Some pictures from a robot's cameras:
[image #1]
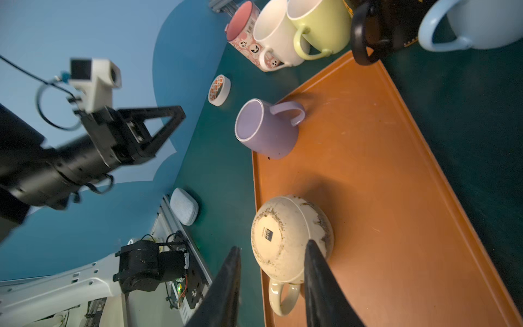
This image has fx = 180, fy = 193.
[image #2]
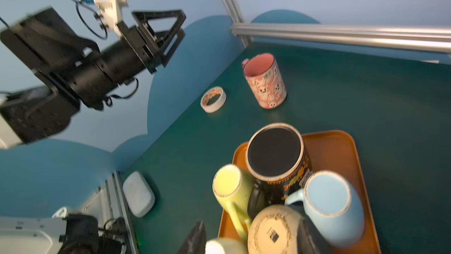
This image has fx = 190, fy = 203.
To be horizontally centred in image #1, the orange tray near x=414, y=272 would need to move left.
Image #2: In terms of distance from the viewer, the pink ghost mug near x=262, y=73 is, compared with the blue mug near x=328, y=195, farther.
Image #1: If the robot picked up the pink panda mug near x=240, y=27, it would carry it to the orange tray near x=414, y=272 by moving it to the right in the frame.
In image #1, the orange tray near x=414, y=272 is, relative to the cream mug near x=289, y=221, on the right.
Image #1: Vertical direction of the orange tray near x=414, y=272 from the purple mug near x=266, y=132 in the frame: down
